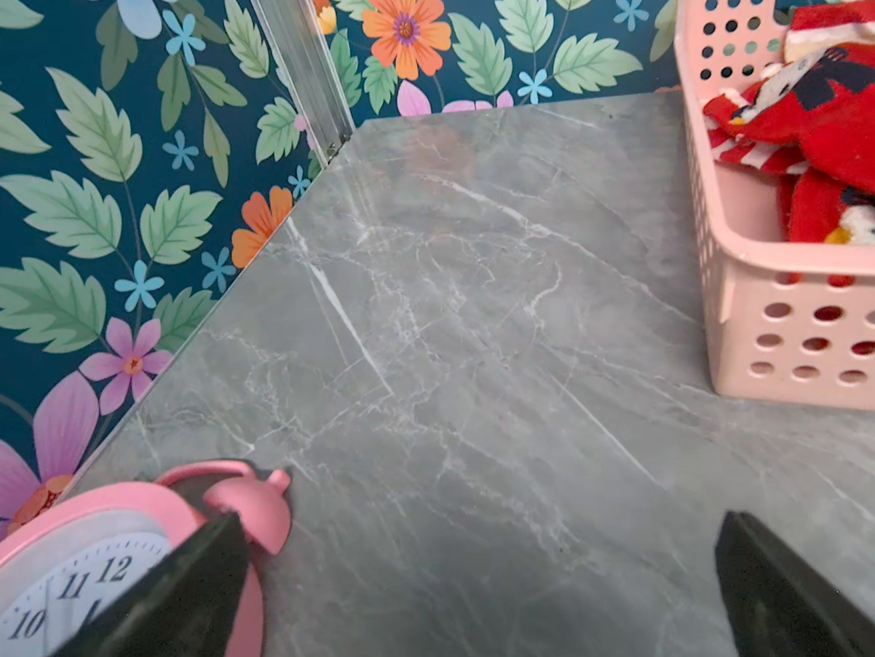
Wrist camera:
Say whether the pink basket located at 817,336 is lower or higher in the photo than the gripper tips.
The pink basket located at 817,336 is higher in the photo.
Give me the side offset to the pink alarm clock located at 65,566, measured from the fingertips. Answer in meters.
That's 0.15 m to the left.
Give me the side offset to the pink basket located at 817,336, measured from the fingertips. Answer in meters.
That's 0.11 m to the right.
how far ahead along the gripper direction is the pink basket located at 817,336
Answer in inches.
The pink basket located at 817,336 is 3 in ahead.
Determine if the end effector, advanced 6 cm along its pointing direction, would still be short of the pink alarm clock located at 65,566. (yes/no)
No.
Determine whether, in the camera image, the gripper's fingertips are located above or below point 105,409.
The gripper's fingertips appear below point 105,409 in the camera image.
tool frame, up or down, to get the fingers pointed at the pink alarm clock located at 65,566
The gripper should go down.
